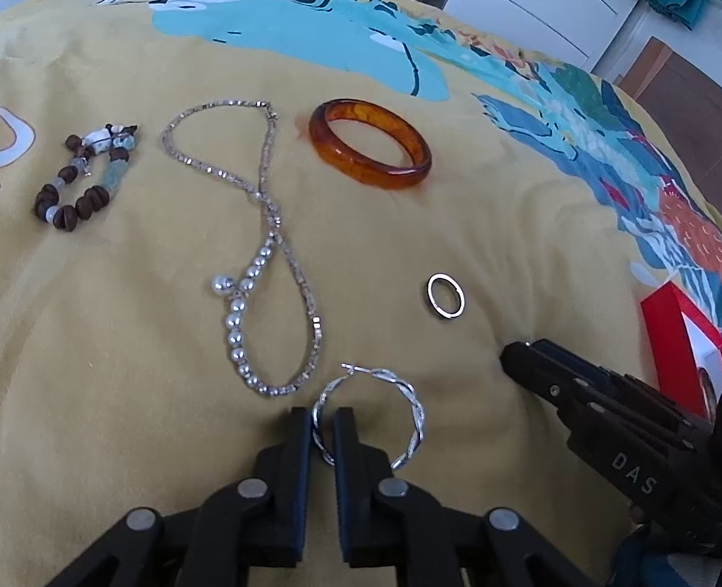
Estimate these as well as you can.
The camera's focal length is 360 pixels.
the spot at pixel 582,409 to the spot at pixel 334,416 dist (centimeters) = 9.9
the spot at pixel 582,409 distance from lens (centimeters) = 12.0
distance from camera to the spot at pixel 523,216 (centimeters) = 22.3
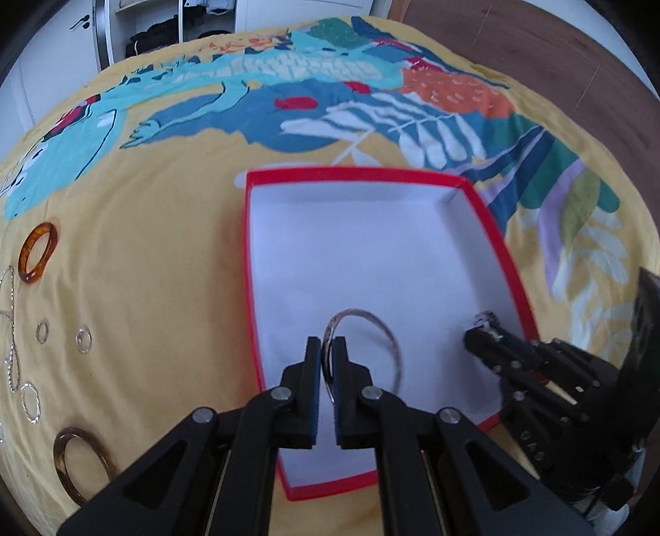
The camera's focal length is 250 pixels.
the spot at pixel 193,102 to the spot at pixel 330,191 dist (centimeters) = 28.8
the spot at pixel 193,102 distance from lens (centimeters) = 27.1
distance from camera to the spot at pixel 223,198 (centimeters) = 19.3
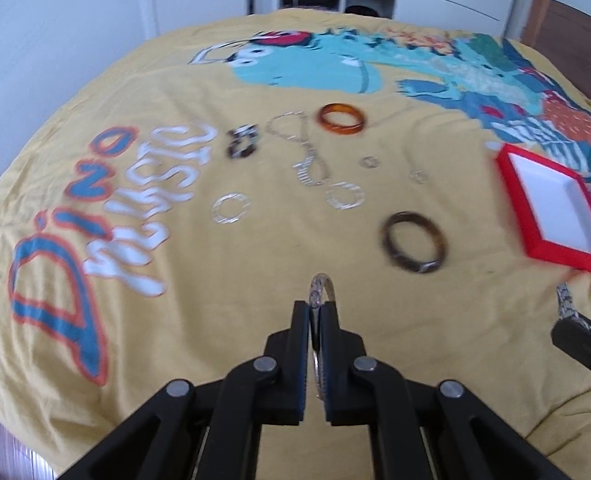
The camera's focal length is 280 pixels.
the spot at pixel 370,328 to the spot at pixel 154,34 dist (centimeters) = 258.3
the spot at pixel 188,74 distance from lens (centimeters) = 51.9
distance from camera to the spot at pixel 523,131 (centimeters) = 41.0
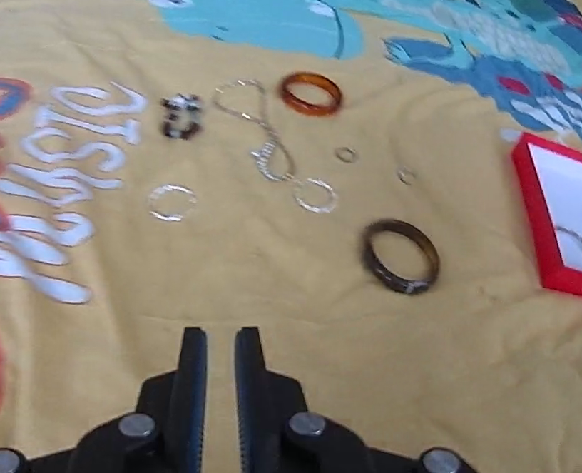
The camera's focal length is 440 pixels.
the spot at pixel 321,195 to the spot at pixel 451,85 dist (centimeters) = 32.3
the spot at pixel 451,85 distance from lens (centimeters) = 57.8
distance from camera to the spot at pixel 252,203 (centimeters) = 38.3
